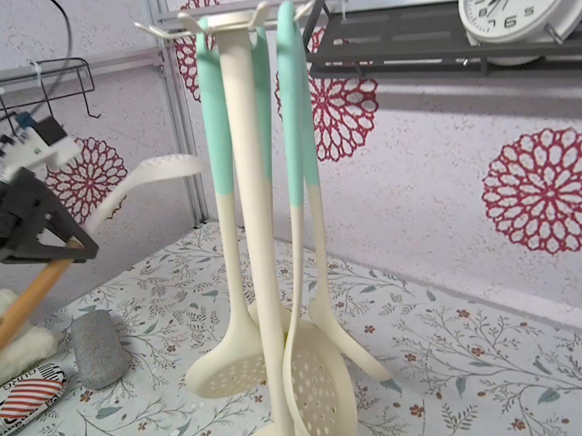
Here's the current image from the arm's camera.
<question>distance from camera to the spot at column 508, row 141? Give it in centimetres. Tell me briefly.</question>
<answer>Around 56.4 centimetres.</answer>
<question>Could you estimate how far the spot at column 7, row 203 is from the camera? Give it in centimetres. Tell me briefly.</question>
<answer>It's 33.3 centimetres away.</answer>
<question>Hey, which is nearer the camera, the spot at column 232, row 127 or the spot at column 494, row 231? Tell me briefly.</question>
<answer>Should be the spot at column 232, row 127.</answer>
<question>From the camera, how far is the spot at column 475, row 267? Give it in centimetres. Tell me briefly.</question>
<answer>I'd estimate 65.7 centimetres.</answer>
